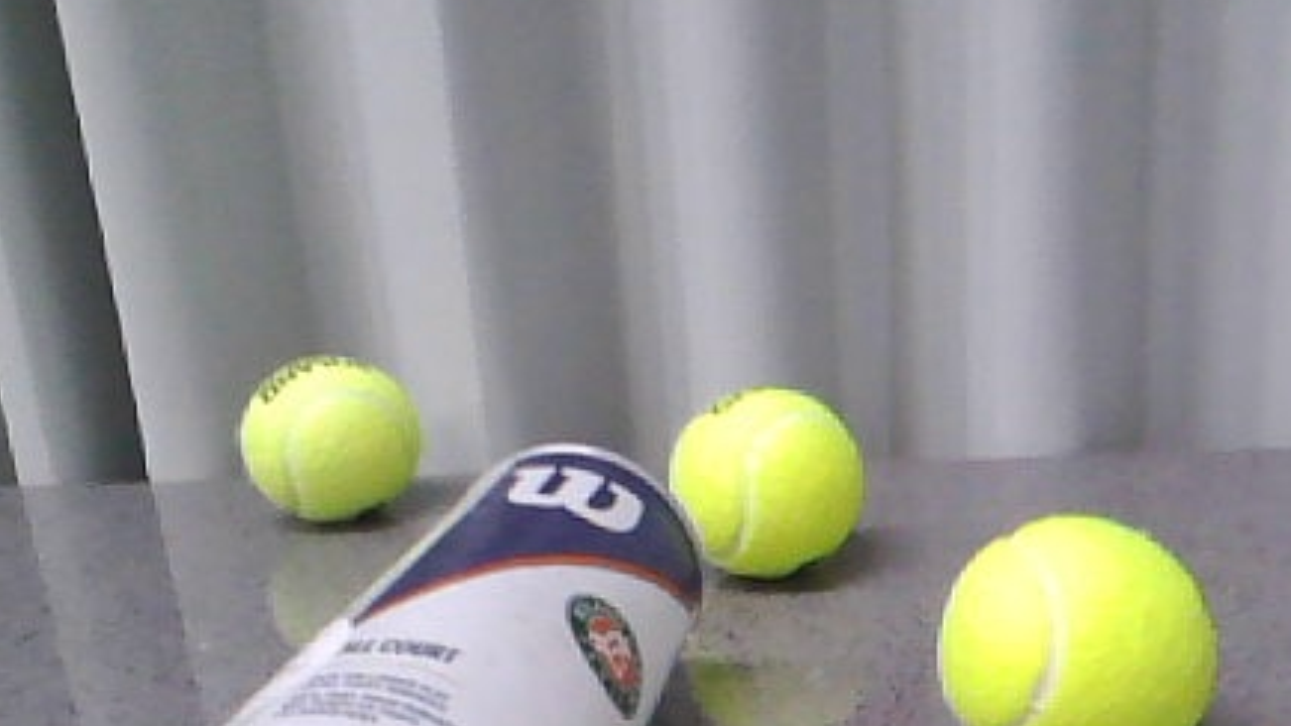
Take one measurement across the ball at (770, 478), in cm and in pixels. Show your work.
Physical size: about 6.5 cm
Opposite edges: (727, 396), (814, 562)
Apparent size = sqrt((814 - 727)^2 + (562 - 396)^2) = 187 px
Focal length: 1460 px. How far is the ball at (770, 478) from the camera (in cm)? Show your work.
Depth = focal length * physical size / apparent size = 1460 * 6.5 / 187 = 50.7 cm
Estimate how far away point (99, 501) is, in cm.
65.4
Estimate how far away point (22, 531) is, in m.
0.61
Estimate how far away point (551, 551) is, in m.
0.33
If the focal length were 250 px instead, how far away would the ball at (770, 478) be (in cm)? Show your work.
Depth = focal length * physical size / apparent size = 250 * 6.5 / 187 = 8.7 cm
